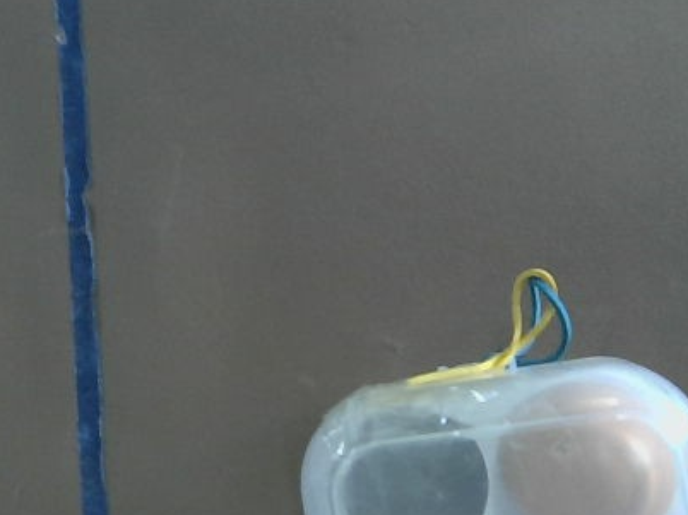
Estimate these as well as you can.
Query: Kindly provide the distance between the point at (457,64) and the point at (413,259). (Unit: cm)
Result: 6.6 cm
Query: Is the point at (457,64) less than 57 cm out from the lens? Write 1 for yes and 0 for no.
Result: 1
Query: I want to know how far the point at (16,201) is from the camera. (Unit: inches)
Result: 11.3 in
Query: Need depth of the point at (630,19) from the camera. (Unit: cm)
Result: 25.3 cm
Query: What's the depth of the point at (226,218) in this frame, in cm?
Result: 27.3 cm
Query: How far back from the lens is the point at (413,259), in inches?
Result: 10.2 in
